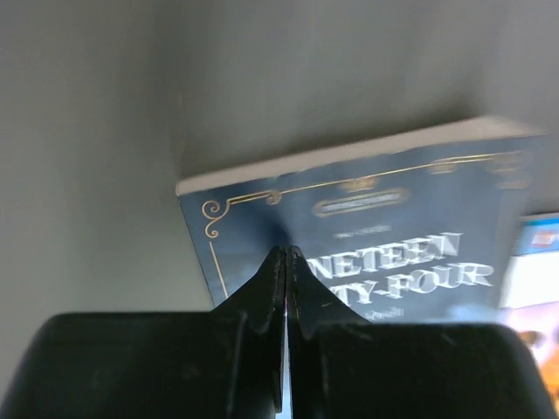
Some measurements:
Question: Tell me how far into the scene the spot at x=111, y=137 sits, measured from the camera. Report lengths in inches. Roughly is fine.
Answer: ~5 in

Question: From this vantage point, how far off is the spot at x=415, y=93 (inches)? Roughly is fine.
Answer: ~6 in

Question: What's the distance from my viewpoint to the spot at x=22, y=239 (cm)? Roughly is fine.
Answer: ~15 cm

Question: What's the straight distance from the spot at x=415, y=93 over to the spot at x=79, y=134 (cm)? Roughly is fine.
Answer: ~14 cm

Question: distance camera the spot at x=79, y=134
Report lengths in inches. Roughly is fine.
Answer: ~5 in

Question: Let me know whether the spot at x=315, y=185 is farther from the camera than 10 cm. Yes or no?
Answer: yes

